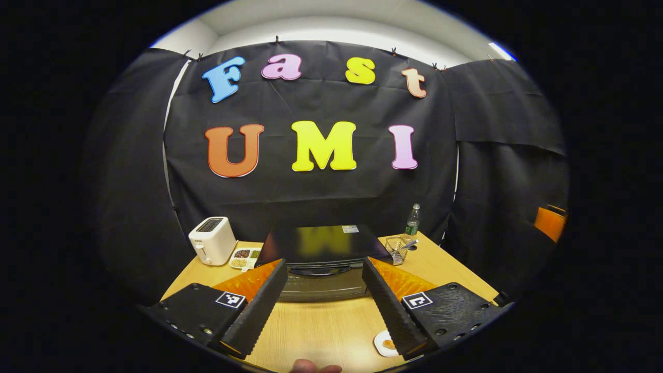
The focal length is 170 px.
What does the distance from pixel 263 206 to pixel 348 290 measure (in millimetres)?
578

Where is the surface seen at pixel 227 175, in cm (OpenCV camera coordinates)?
(-50.1, -9.1, 69.2)

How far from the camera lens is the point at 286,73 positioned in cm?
62.8

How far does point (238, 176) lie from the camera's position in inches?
27.84

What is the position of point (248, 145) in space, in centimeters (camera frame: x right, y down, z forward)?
(-39.0, -24.9, 69.6)

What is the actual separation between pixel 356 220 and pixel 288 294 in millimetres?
560

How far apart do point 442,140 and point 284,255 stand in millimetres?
1032

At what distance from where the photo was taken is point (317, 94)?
2.288 ft

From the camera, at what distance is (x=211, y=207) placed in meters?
0.69

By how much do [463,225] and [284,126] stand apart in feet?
3.94

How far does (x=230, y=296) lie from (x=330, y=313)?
411 mm

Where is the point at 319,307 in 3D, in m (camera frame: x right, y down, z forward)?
(-0.028, 0.365, 0.351)

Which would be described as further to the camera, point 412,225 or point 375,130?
point 375,130

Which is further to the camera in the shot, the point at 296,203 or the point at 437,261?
the point at 296,203

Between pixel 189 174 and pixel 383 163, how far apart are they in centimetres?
100.5

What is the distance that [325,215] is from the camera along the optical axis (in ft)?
2.65

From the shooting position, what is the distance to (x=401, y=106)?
74.7 cm

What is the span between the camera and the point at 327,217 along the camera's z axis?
0.81 m

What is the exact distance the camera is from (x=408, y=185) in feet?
2.73

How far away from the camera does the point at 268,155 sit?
72.4cm
